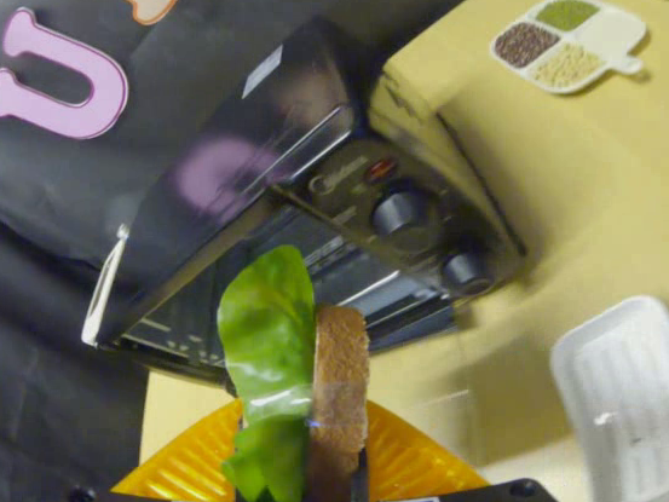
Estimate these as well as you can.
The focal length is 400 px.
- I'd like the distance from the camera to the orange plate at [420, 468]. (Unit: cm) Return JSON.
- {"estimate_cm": 8.8}
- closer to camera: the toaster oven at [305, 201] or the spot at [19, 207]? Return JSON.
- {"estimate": "toaster oven at [305, 201]"}
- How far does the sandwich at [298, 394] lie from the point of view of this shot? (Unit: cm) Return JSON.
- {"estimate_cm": 11.1}
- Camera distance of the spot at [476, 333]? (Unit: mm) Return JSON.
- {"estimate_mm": 290}
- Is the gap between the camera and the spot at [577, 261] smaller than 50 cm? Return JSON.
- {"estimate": true}
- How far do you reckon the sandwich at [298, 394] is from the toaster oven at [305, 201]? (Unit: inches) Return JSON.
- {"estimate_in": 4.3}
